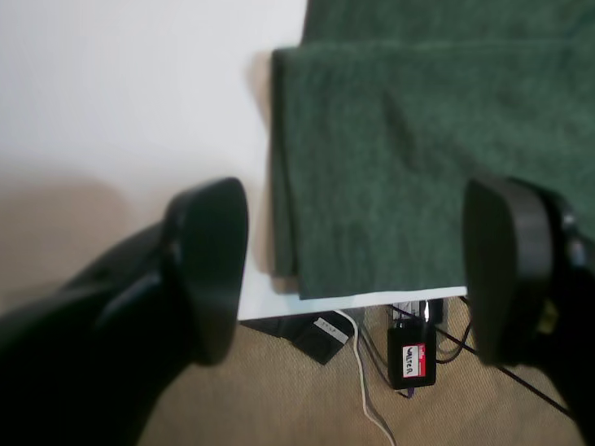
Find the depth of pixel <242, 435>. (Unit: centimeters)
Depth: 105.7 centimeters.
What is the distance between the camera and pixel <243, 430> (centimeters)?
Close to 105.4 centimeters.
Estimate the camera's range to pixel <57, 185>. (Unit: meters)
0.173 meters or so.
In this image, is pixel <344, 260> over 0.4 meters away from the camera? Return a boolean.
False
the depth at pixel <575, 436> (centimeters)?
The camera is 107.7 centimeters from pixel <575, 436>.
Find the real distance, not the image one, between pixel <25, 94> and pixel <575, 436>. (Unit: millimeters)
1383 millimeters or so.
